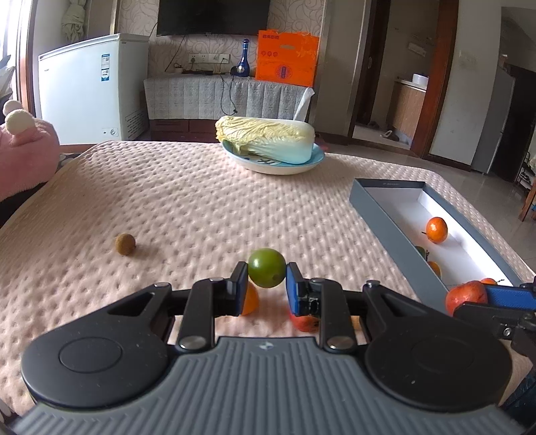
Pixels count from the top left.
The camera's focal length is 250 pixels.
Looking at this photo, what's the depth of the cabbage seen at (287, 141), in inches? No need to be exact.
Around 18 inches.
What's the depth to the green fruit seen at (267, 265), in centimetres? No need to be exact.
15 centimetres or so.
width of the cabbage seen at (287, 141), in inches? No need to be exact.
That'd be about 3 inches.
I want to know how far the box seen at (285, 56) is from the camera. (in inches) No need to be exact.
Depth: 58 inches.
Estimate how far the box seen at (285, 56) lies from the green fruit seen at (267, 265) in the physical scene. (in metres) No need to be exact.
They're about 1.71 metres apart.
